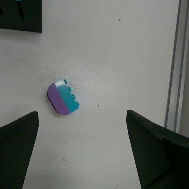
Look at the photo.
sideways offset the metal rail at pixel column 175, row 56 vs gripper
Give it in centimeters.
Right by 24.1 centimeters.

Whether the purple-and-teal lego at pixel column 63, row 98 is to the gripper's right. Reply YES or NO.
NO.

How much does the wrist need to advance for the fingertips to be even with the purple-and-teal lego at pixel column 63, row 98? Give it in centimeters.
9.8 centimeters.

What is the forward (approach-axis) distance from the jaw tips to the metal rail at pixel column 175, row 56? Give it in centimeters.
26.4 centimeters.

